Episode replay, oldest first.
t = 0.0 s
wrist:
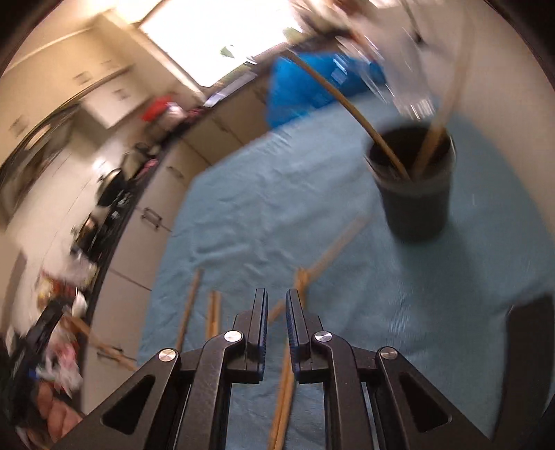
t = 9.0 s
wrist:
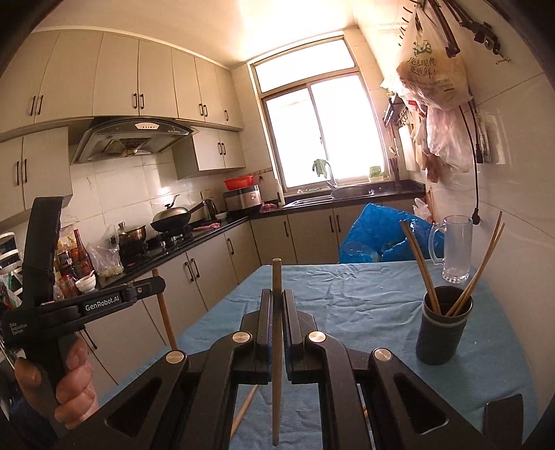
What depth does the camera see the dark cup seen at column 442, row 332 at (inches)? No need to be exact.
Approximately 8 in

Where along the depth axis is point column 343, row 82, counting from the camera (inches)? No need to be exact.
Approximately 65 in

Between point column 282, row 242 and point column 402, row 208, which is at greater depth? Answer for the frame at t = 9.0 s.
Point column 282, row 242

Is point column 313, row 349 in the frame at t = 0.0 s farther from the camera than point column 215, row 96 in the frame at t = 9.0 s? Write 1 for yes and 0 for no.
0

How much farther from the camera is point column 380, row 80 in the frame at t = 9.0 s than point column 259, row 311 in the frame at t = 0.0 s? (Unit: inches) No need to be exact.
52 in

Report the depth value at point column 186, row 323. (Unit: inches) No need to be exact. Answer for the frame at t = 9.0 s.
Approximately 45 in

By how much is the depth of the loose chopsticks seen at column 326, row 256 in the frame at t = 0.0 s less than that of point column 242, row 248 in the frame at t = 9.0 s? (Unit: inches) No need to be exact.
58 in

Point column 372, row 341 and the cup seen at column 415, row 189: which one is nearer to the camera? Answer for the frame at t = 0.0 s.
The cup seen at column 415, row 189

